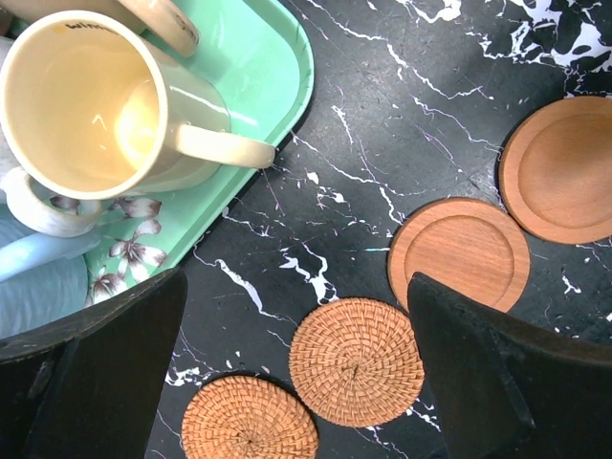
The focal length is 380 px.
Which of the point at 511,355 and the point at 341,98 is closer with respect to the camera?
the point at 511,355

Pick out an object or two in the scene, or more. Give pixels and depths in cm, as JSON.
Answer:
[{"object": "cream-yellow mug", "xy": [86, 105], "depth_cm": 21.0}]

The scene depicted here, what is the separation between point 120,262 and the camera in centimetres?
27.7

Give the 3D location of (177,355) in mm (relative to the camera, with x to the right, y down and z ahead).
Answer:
(-94, 95, 289)

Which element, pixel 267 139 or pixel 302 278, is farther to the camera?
pixel 302 278

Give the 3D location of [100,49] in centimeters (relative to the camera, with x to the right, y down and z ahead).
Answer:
(-9.7, -9.0, 18.2)

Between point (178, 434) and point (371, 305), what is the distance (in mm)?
191

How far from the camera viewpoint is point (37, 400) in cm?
6.7

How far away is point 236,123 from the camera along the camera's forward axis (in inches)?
9.88

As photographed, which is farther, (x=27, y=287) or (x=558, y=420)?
(x=27, y=287)

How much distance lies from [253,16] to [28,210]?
0.574 feet

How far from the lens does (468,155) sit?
240 mm

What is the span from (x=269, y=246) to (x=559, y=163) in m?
0.193

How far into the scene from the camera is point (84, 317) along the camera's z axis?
0.094m

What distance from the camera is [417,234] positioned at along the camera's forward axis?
24.7cm

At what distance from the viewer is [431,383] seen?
0.122 m

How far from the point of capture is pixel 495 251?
24.2cm

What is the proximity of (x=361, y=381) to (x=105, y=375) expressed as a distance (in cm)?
21.2
